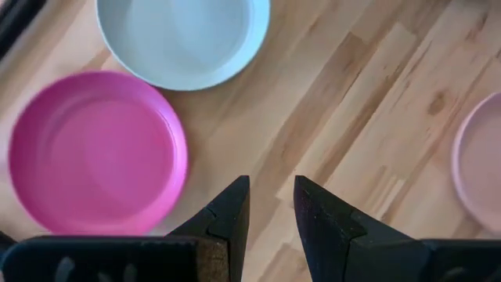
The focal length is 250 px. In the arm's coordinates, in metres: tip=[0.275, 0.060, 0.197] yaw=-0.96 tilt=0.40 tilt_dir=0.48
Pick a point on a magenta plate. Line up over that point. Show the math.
Magenta plate: pixel (98, 153)
Spot straight below the gripper: (251, 166)
Error right in the image ≈ -0.186 m
Error up in the image ≈ 0.017 m
Image right, in the arm's axes = (cos(yaw), sin(yaw)) = (cos(-0.96), sin(-0.96)) = (0.574, -0.819)
Image up, in the arm's axes = (-sin(yaw), cos(yaw)) = (0.819, 0.574)
Move = error right × image right + error up × image up = -0.186 × (0.574, -0.819) + 0.017 × (0.819, 0.574) = (-0.093, 0.162) m
New position = tip + move = (0.275, 0.060) + (-0.093, 0.162) = (0.182, 0.222) m
Length of the move = √((-0.093)² + 0.162²) = 0.187 m
Lined up before the move (within 0.02 m)? 0.187 ≥ 0.02, so no
